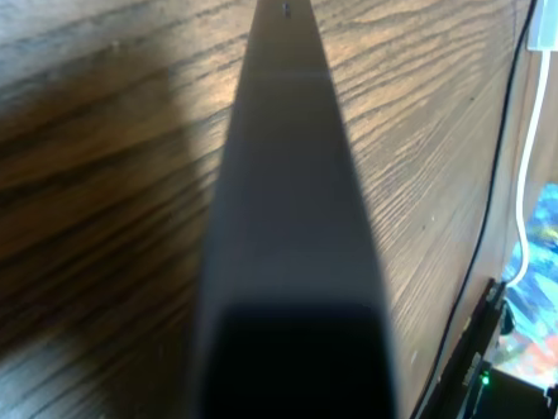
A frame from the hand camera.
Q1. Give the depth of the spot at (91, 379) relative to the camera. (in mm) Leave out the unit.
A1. 75

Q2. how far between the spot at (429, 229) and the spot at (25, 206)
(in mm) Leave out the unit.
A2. 243

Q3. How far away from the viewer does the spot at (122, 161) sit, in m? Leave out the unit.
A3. 0.09

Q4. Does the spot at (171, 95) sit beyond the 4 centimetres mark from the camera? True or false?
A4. true

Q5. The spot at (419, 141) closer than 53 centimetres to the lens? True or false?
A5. true

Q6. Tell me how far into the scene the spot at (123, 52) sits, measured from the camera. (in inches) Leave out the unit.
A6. 3

